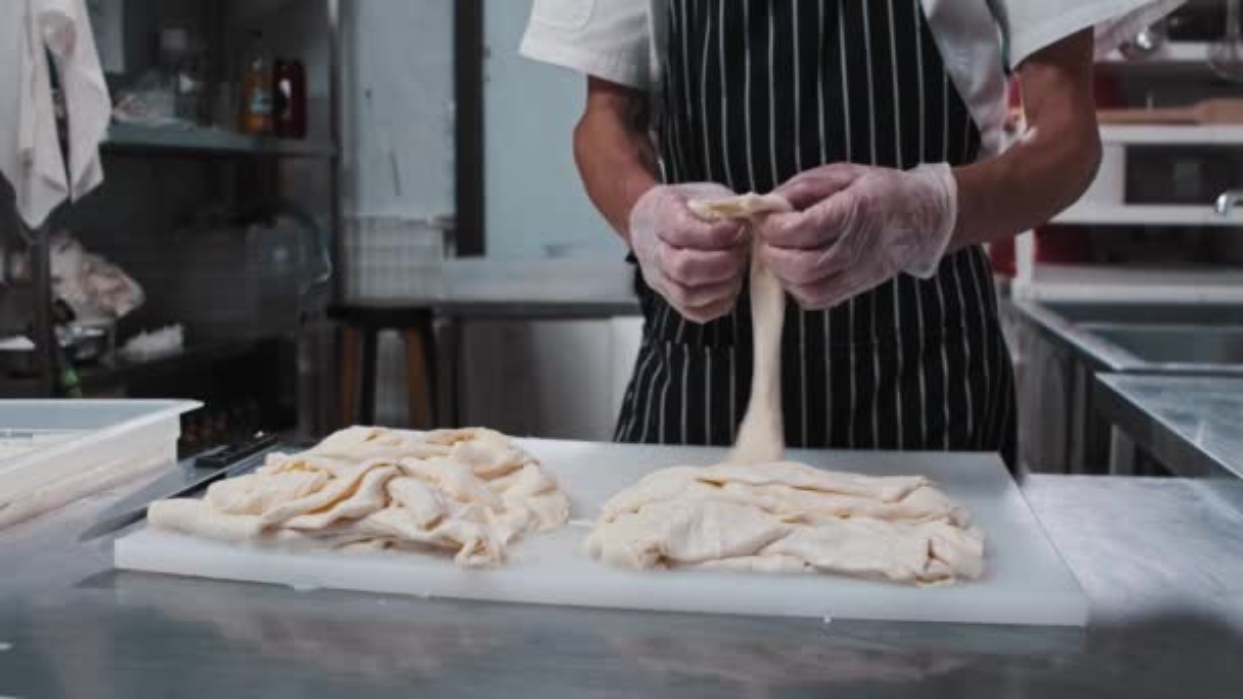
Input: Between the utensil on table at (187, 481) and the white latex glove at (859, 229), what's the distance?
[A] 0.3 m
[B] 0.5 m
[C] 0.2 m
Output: B
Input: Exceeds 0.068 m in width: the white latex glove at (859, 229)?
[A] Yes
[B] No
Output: A
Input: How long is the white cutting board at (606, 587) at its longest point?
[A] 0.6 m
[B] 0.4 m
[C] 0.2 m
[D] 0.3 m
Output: A
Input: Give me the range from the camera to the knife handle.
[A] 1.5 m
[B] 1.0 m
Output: A
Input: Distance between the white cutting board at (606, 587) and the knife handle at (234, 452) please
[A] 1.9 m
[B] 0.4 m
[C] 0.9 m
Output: B
